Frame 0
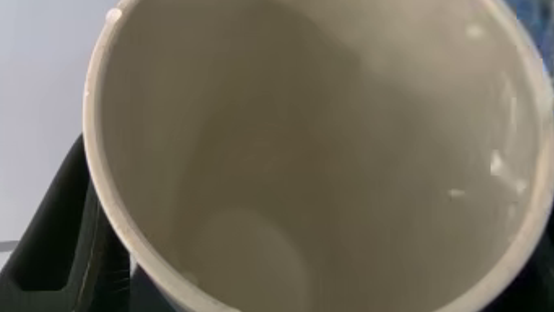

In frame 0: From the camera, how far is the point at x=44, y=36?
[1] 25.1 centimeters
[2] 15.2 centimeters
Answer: [1]
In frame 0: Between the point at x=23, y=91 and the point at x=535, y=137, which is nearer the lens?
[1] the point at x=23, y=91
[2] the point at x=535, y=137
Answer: [2]
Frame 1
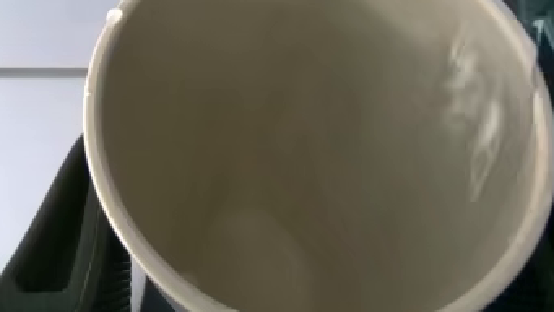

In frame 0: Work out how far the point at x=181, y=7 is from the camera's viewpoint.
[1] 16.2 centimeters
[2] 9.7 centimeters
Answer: [2]
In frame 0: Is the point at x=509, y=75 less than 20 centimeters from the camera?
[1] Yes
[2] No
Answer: [1]
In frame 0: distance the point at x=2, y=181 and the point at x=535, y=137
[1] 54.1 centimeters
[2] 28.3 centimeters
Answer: [2]
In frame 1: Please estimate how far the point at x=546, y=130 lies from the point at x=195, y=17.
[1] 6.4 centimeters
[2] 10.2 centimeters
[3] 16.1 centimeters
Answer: [1]
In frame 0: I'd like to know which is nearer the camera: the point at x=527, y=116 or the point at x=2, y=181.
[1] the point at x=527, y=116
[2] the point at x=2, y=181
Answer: [1]
